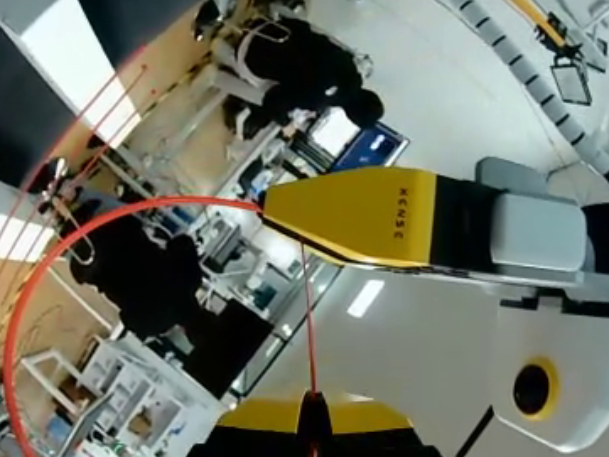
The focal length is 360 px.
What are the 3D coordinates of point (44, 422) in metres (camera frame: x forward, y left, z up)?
(3.319, 3.558, -2.587)

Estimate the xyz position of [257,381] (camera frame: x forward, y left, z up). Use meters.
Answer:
(5.807, 0.843, -2.686)

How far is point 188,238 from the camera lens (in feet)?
5.517

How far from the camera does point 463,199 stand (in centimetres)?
9.3

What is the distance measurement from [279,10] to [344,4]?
70.9cm

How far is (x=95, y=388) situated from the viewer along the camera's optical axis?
8.786 feet

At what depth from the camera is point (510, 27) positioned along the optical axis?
1.777 meters

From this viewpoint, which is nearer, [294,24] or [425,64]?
[294,24]

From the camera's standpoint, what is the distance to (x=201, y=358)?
2109 millimetres

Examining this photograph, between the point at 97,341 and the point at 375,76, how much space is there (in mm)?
4545

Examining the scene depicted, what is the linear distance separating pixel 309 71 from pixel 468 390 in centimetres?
207.6

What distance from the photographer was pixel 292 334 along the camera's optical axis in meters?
6.040

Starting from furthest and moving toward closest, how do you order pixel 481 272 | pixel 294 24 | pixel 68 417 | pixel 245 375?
pixel 245 375 > pixel 68 417 > pixel 294 24 > pixel 481 272

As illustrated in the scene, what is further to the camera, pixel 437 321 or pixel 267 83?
pixel 437 321

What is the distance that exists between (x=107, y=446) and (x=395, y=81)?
4.077 metres

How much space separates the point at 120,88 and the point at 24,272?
2.052 metres

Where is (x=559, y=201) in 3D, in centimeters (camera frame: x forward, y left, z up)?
(8.6, -7.5, 0.9)

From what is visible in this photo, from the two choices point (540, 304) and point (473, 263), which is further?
point (540, 304)

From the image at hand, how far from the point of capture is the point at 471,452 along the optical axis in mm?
1483

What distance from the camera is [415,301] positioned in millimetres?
3507

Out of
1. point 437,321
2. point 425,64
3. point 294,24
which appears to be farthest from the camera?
point 437,321

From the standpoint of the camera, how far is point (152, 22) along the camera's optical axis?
1.548 feet

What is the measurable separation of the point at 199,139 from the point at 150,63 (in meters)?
1.501
